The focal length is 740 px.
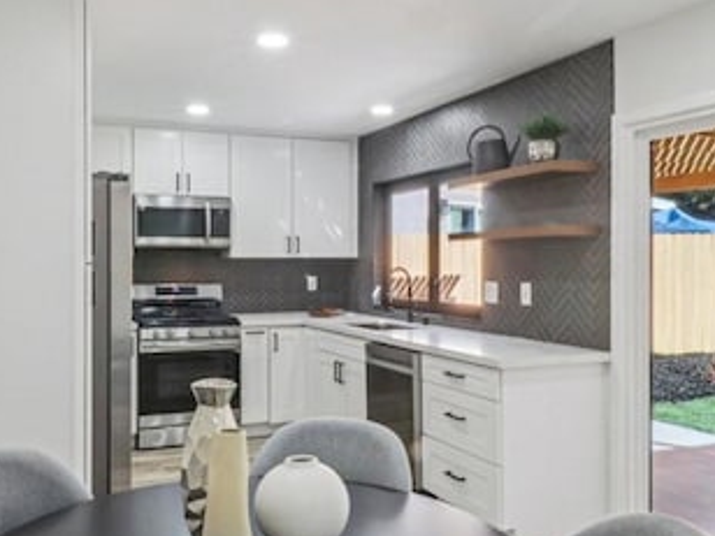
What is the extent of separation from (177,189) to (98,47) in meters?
1.98

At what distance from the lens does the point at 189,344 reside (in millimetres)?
5159

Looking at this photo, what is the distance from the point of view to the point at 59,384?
8.81ft

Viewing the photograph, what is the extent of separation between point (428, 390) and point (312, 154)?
9.08ft

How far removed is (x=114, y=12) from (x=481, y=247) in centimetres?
255

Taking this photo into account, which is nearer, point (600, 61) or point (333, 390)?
point (600, 61)

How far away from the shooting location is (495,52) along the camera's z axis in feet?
12.6

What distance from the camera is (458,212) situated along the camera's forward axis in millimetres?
4967

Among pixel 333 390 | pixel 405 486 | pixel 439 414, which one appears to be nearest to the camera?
pixel 405 486

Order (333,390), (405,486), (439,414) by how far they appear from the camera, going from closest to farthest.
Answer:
(405,486)
(439,414)
(333,390)

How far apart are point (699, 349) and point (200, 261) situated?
3781 millimetres

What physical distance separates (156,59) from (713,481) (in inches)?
138

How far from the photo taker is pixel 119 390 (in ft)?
11.9

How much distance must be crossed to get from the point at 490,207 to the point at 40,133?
271 centimetres

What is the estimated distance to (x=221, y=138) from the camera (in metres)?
5.70

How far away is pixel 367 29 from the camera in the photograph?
3.45m

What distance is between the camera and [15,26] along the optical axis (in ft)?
8.71

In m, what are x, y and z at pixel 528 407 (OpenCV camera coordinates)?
(0.76, 0.63, 3.39)

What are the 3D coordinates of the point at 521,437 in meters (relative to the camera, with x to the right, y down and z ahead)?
(0.73, 0.76, 3.37)

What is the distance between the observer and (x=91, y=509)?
1798mm

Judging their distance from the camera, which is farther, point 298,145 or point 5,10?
point 298,145

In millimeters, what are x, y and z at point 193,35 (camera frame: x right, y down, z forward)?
(-776, -1093, 3496)

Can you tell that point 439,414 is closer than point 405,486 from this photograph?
No
